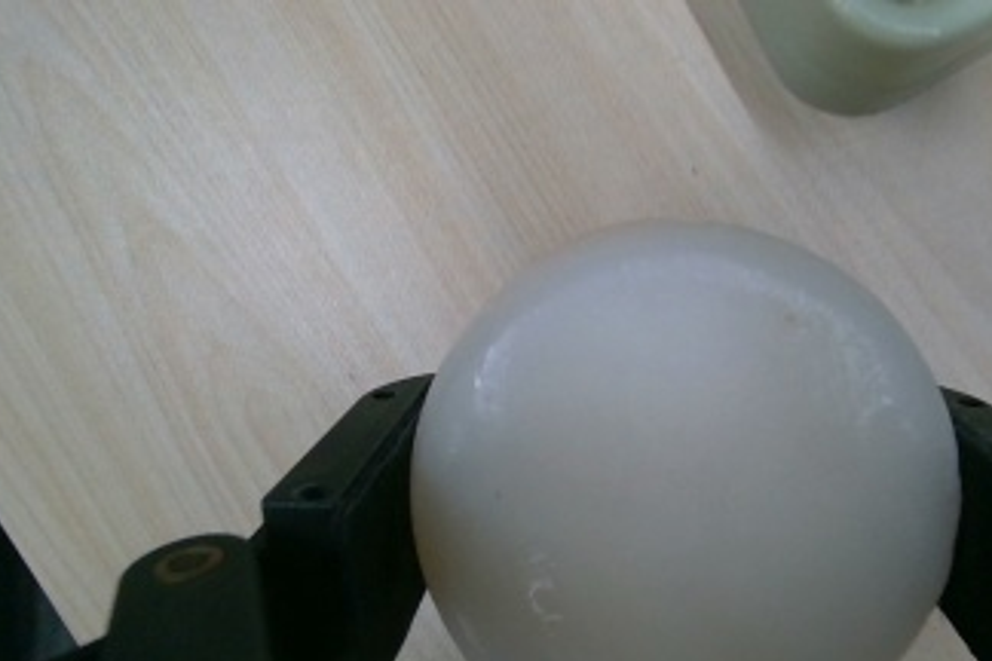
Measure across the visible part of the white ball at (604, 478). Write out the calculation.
Physical size ≈ 6.4 cm
Edges: (414, 478), (956, 478)
Size in pixels = 956 − 414 = 542 px
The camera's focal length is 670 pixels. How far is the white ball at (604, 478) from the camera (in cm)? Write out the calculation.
Depth = focal length × physical size ÷ size in pixels = 670 × 6.4 ÷ 542 = 7.9 cm
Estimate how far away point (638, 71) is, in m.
0.153
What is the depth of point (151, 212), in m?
0.158
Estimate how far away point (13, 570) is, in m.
0.174
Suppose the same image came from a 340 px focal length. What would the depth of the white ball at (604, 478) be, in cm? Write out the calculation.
Depth = focal length × physical size ÷ size in pixels = 340 × 6.4 ÷ 542 = 4.0 cm
